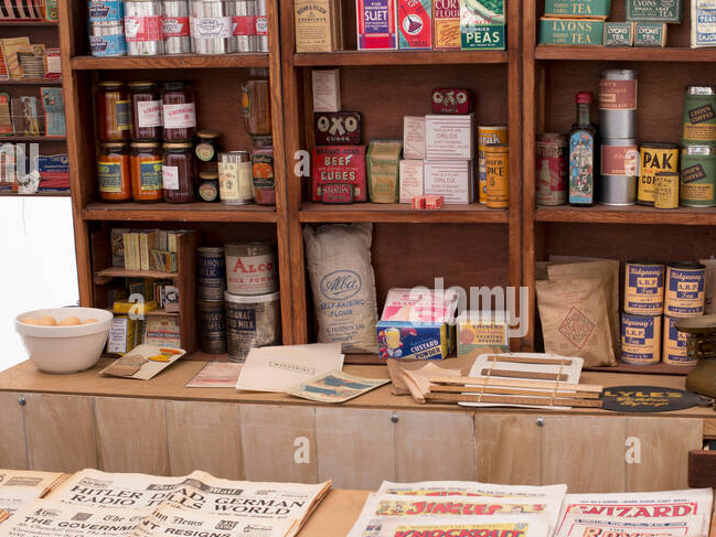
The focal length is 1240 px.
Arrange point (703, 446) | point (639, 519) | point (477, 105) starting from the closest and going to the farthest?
point (639, 519), point (703, 446), point (477, 105)

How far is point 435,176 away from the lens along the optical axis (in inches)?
156

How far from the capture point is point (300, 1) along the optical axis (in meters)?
3.90

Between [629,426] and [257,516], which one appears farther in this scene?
[629,426]

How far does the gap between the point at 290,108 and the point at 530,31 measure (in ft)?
2.56

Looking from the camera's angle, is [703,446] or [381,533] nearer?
[381,533]

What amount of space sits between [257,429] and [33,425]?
2.39ft

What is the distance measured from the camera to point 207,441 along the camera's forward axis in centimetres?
376

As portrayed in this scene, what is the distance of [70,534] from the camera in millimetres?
2357

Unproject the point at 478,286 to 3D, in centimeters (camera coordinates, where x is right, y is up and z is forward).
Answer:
(40, -6, 416)

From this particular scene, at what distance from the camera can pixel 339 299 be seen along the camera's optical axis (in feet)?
13.6

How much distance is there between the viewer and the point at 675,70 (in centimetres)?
388

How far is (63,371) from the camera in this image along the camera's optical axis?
13.2ft

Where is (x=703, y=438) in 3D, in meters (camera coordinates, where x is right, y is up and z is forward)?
(0.95, -0.46, 3.33)

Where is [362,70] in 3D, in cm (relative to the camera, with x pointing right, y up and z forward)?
(2, 65, 415)

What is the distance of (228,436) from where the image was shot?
12.3 feet

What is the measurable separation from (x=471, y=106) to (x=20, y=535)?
2.18 metres

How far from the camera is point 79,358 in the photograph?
402cm

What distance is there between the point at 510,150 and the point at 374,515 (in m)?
1.69

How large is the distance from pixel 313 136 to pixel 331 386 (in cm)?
89

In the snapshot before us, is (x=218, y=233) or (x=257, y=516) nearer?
(x=257, y=516)

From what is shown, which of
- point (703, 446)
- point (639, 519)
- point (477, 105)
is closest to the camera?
point (639, 519)

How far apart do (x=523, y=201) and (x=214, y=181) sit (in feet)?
3.41
